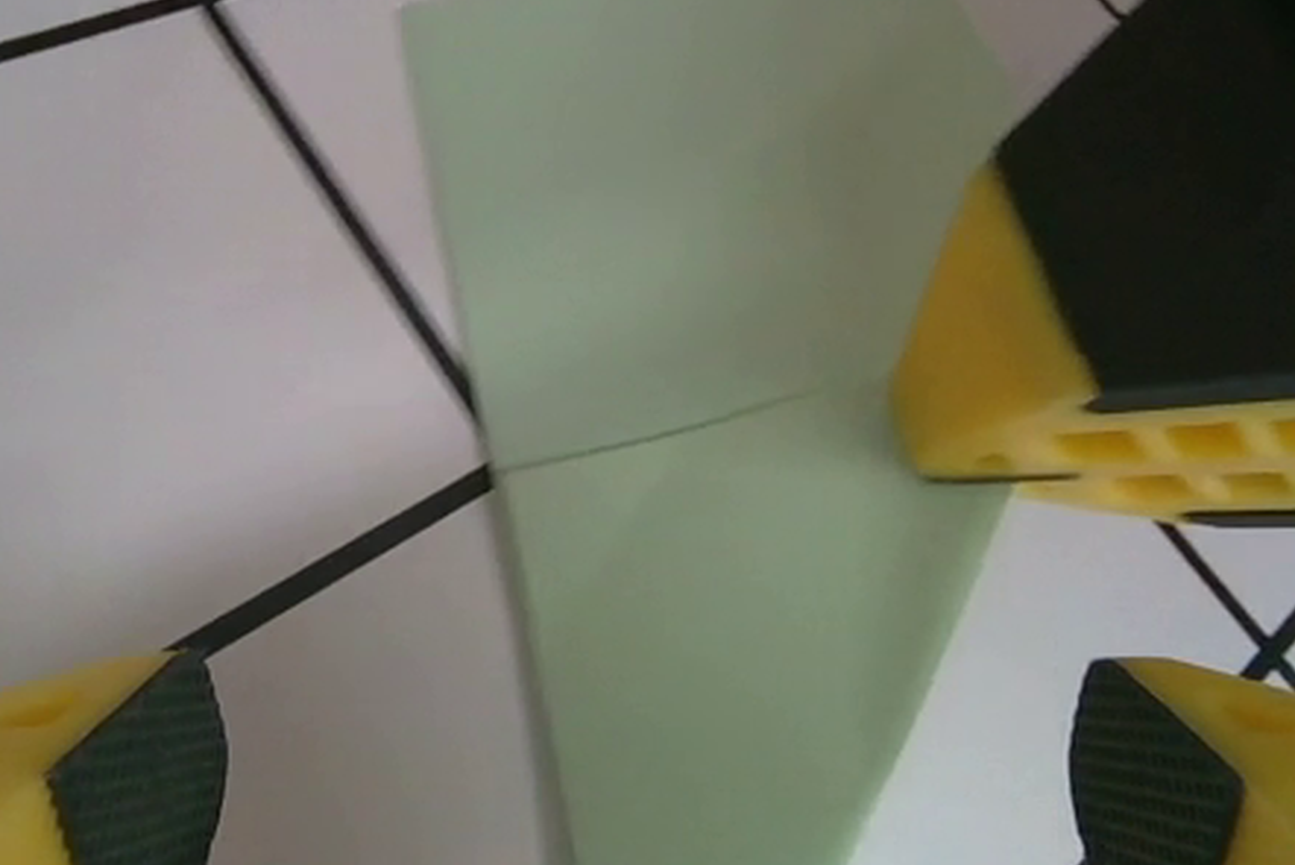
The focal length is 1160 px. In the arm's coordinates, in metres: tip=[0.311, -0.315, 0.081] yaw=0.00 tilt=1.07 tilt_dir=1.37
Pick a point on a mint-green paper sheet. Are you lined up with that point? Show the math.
Mint-green paper sheet: at (704, 151)
Where the gripper would land if it went straight down: (462, 831)
Gap right in the image ~ 0.037 m
Gap up in the image ~ 0.120 m
Image right, in the arm's axes = (cos(yaw), sin(yaw)) = (cos(0.00), sin(0.00)) = (1.000, 0.000)
Image up, in the arm's axes = (-sin(yaw), cos(yaw)) = (0.000, 1.000)
Move = gap right * image right + gap up * image up = 0.037 * (1.000, 0.000) + 0.120 * (0.000, 1.000) = (0.037, 0.120) m
Goal = tip + move = (0.311, -0.315) + (0.037, 0.120) = (0.348, -0.195) m
Distance to move = sqrt(0.037**2 + 0.120**2) = 0.126 m
Lined up (within 0.02 m)? 0.126 >= 0.02, so no
